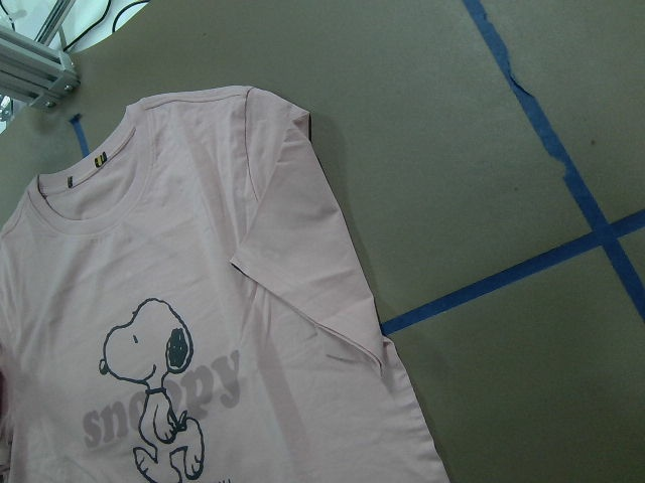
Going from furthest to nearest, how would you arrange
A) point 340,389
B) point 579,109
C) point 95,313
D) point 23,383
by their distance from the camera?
point 23,383 → point 95,313 → point 340,389 → point 579,109

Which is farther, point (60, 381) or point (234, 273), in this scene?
point (60, 381)

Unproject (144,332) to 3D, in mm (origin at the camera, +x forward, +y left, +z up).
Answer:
(453, 174, -90)

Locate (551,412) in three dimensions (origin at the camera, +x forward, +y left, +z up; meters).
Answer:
(0.303, -0.149, -0.112)

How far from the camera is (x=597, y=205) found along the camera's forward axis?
302 mm

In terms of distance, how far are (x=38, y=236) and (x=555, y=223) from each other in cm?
52.8

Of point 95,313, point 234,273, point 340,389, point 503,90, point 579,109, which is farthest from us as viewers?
point 95,313

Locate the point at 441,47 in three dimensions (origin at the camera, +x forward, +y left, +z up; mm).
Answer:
(354, -90, 146)

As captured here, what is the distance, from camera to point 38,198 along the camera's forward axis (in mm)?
535

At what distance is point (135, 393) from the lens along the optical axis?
0.45 meters

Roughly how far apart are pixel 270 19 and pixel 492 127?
22.5cm

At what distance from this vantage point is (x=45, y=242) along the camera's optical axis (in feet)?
1.72

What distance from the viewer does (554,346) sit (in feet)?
1.00

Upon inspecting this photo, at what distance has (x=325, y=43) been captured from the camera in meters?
0.40

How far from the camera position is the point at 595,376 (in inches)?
11.61

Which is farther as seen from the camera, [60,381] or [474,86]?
[60,381]

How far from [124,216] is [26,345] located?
0.20m

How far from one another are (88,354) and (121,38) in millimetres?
337

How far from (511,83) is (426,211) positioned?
10.8cm

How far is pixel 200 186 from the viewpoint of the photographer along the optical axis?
1.433 ft

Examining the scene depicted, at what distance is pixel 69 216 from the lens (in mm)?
513

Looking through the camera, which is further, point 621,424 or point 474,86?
point 474,86

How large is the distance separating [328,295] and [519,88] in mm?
206
